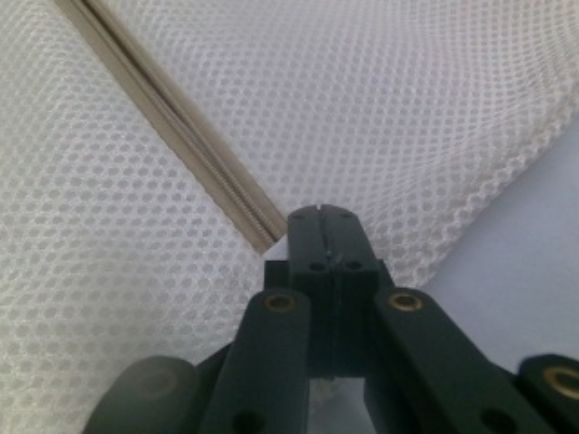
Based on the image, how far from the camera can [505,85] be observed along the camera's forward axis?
133 millimetres

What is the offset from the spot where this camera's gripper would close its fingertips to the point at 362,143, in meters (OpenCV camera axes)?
(0.015, -0.029, 0.008)

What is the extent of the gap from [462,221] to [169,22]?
13.8cm

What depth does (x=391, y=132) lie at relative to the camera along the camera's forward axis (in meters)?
0.122

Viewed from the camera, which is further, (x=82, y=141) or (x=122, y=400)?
(x=82, y=141)

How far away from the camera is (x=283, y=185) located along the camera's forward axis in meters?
0.109

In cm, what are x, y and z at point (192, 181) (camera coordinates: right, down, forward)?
(-2.7, -1.0, 10.8)

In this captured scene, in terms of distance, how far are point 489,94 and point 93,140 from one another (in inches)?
4.99

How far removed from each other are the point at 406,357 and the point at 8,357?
0.083 metres

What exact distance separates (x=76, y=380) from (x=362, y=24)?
0.164 metres

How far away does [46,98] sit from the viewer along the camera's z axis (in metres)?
0.128

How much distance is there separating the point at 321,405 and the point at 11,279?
3.06 inches

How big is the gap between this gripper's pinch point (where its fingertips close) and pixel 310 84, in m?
0.059

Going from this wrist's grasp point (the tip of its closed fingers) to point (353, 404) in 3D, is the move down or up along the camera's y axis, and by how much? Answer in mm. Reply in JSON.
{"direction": "down", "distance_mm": 33}

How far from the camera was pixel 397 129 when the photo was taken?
12.3 cm

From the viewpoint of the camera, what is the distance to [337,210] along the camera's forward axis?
9.7cm

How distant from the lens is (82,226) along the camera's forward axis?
0.099 m

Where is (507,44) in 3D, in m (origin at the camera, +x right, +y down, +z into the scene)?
(0.084, -0.066, 0.151)

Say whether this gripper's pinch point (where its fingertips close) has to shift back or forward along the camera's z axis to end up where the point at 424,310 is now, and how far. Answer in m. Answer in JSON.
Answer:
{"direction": "back", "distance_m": 0.047}

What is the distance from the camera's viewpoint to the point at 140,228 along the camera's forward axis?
9.9 cm

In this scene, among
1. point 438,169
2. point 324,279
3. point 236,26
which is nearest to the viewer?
point 324,279

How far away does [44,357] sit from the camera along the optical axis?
0.274ft

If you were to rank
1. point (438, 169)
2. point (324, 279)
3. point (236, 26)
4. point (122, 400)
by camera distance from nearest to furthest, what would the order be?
point (122, 400), point (324, 279), point (438, 169), point (236, 26)

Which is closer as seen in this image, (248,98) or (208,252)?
(208,252)

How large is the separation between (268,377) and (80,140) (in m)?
0.096

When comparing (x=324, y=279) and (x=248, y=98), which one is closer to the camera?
(x=324, y=279)

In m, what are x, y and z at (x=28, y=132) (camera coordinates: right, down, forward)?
(-0.081, -0.026, 0.119)
